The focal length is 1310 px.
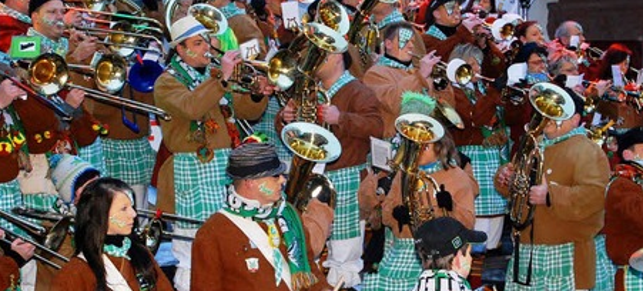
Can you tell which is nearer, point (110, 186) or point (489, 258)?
point (110, 186)

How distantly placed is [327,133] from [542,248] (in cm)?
160

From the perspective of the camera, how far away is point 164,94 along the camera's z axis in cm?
865

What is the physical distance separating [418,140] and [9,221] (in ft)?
7.85

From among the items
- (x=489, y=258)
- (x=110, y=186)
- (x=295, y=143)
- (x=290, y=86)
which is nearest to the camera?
(x=110, y=186)

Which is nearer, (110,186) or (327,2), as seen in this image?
(110,186)

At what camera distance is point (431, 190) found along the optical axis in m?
7.75

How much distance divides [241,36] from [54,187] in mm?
2600

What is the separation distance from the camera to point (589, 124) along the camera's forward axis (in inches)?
437

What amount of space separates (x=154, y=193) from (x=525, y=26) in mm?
3724

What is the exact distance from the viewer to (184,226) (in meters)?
8.83

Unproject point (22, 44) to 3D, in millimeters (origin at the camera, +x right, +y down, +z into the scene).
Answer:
(-1942, -653, 8567)

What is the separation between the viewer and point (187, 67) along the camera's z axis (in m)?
8.77

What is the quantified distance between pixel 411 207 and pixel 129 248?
2.30 m

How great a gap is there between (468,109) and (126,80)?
2.81 meters

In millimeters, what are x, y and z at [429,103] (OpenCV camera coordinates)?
(720, -280, 8678)

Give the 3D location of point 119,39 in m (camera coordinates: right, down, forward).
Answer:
(-1.52, -0.80, 9.92)

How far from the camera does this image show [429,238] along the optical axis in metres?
5.23

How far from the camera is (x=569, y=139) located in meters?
8.11

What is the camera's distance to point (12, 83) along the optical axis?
7.91m

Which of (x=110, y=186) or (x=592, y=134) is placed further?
(x=592, y=134)

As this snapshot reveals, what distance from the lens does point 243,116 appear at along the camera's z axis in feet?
30.8

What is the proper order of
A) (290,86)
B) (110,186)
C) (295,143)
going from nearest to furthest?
(110,186)
(295,143)
(290,86)
